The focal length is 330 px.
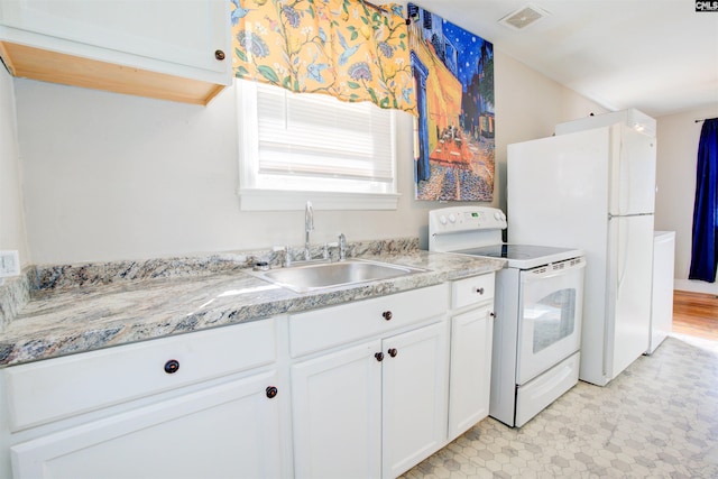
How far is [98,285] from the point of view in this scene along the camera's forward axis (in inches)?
47.3

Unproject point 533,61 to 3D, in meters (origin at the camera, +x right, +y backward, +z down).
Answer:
(1.57, -2.98, -1.61)

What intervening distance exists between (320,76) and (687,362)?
328cm

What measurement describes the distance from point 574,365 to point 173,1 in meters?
2.82

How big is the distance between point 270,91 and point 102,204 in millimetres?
874

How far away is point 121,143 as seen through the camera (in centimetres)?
127

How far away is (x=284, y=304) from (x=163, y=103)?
3.29 ft

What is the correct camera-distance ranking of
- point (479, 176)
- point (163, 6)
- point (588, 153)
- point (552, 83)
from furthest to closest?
point (552, 83) → point (479, 176) → point (588, 153) → point (163, 6)

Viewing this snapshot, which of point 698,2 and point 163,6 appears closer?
point 163,6

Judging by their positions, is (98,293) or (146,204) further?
(146,204)

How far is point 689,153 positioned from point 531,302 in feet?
16.4

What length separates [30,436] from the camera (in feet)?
2.26

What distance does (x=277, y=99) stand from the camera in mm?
1628

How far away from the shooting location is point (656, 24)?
2396 millimetres

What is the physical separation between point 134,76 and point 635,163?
2868 mm

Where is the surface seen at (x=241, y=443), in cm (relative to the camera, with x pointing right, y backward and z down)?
(-33, -94, 58)

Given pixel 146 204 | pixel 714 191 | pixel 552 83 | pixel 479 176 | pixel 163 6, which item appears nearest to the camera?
pixel 163 6

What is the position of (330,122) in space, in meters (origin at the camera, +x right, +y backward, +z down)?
(-0.16, -1.82, -0.64)

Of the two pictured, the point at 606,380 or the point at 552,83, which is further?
the point at 552,83

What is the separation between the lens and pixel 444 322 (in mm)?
1461

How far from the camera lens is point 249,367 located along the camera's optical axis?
3.12ft

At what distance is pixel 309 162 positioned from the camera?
175 cm

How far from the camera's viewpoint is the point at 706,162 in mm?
4453
